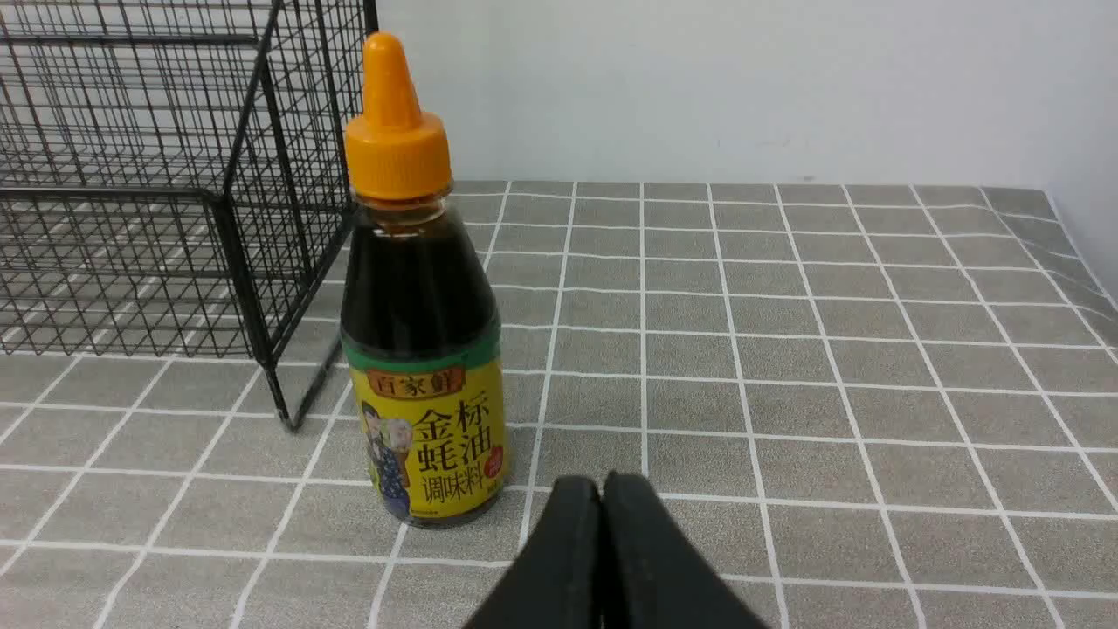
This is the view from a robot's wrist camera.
Please report the distance between the lens and the squeeze bottle at <424, 332>. Use cm.
=> 26.3 cm.
Looking at the squeeze bottle at <424, 332>, how wide is it in cm?
=> 4.7 cm.
